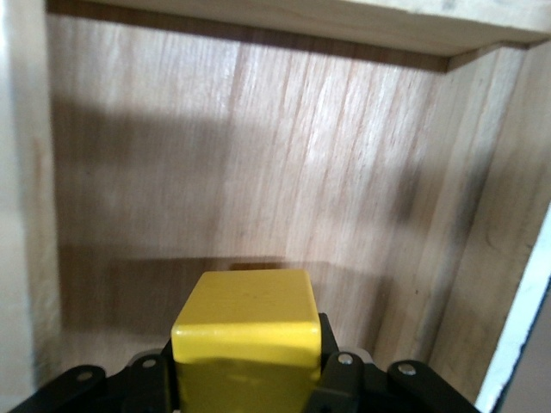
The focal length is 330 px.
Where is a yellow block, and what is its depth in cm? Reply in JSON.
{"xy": [247, 330], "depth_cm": 10.8}
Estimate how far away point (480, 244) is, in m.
0.132
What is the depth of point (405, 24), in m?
0.116
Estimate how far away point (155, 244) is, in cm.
17.0
